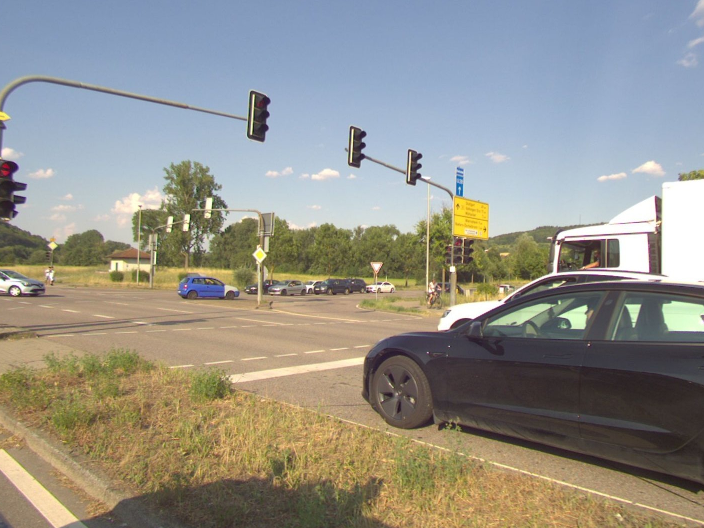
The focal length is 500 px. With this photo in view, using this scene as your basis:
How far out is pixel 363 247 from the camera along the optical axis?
258 feet

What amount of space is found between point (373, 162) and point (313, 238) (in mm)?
53902

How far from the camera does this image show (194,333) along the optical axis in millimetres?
12882

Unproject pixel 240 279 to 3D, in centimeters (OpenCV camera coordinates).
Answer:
(-1282, 167, 5834)

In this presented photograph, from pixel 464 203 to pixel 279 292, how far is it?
25.0m

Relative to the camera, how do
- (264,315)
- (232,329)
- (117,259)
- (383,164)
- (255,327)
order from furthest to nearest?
(117,259) → (264,315) → (383,164) → (255,327) → (232,329)

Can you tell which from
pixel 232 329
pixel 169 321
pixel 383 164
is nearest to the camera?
pixel 232 329

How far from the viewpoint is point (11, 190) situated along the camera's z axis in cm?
994

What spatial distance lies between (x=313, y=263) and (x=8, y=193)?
60.0m

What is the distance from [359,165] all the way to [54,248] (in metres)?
42.9

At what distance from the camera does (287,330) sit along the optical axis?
14.6 metres

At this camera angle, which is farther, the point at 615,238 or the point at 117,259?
the point at 117,259

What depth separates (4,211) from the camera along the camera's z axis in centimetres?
992

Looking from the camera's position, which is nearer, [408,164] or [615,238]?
[615,238]

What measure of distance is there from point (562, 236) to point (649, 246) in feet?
5.60

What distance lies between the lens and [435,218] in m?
48.4

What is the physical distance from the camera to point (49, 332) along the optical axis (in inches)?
487

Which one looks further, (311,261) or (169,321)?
(311,261)

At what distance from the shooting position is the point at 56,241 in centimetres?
4892

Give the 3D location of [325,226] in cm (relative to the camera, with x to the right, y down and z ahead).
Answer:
(-365, -520, 7062)

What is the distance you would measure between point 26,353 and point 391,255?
7087cm

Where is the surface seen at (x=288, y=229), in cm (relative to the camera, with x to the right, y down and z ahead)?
(-798, -430, 6328)

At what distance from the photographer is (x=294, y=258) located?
61.7 m
